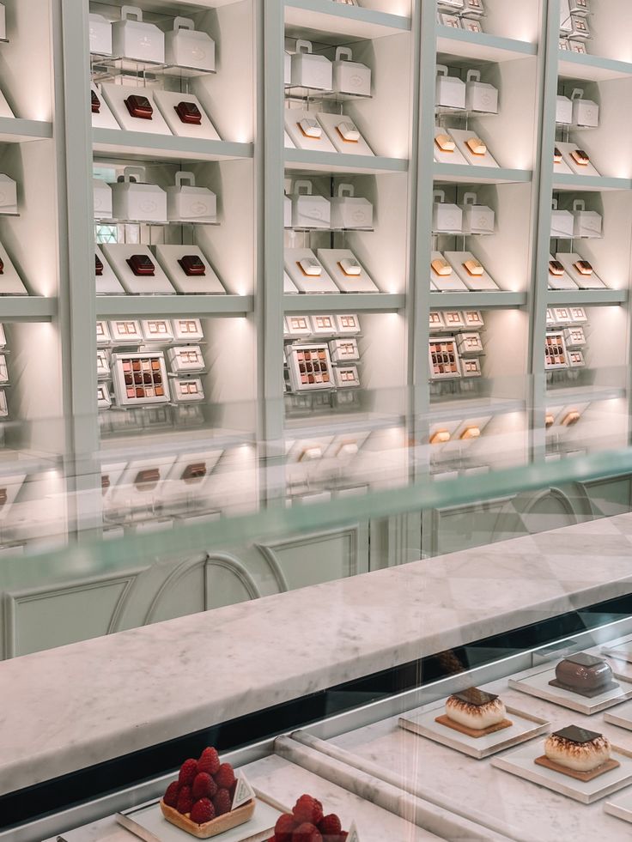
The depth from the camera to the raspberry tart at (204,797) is 1.5 meters.
